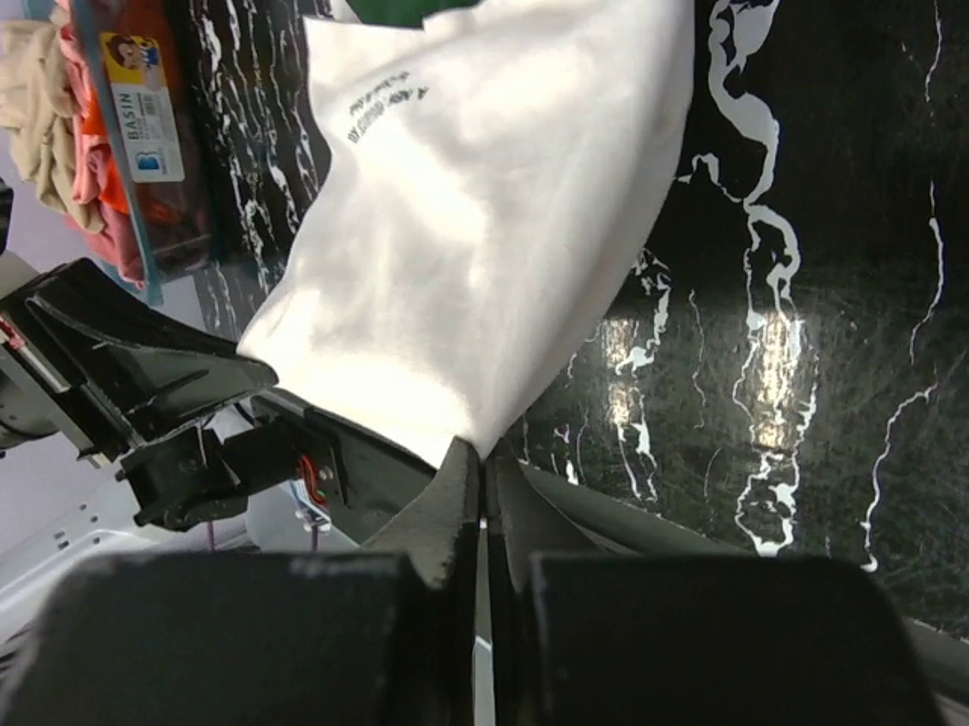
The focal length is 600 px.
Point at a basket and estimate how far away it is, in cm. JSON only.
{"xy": [144, 136], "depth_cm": 53.9}
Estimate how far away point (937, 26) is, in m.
0.158
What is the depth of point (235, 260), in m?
0.614
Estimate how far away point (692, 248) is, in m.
0.229
